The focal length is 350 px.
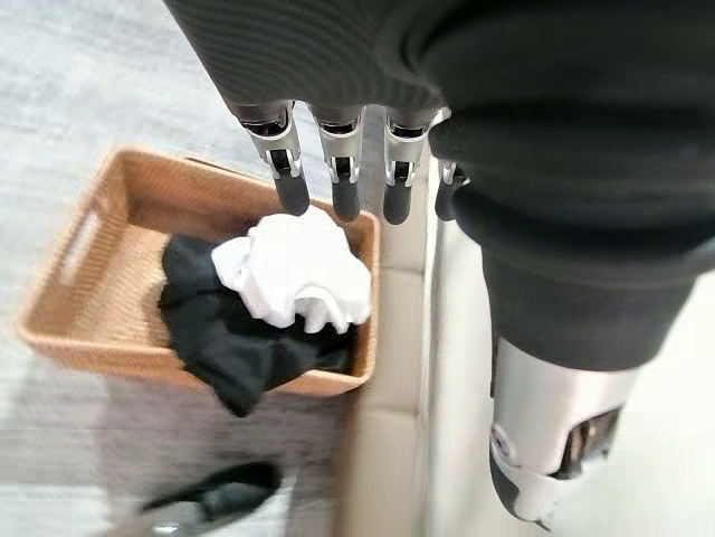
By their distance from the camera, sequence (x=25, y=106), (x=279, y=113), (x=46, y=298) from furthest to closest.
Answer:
(x=25, y=106) > (x=46, y=298) > (x=279, y=113)

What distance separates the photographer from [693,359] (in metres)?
0.361

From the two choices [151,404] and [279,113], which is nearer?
[279,113]

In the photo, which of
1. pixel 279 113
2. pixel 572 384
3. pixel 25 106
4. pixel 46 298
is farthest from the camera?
pixel 25 106

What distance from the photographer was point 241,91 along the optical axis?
0.092 m

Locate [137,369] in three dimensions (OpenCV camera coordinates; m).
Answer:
(-0.275, 0.101, 0.425)

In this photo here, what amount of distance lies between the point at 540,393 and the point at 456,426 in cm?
36.9

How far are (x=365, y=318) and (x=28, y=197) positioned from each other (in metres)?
0.642

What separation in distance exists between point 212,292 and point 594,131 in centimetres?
42.3

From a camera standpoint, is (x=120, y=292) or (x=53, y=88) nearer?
(x=120, y=292)

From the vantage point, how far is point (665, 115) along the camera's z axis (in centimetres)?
4.1

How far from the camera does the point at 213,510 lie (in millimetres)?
492

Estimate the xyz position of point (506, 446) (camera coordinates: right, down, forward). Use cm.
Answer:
(3.4, 3.8, 8.3)

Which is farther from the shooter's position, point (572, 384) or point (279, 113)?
point (279, 113)

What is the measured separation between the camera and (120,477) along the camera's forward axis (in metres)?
0.504

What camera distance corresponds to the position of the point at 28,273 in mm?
565

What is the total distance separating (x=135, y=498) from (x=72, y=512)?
0.076 m

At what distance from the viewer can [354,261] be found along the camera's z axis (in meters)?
0.452

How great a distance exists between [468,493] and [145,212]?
0.577 m

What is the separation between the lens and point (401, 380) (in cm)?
46.7

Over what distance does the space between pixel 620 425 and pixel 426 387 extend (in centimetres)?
20.8

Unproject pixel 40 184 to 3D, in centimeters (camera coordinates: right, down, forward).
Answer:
(-58.4, -18.6, 62.9)

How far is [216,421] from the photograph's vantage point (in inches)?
22.74
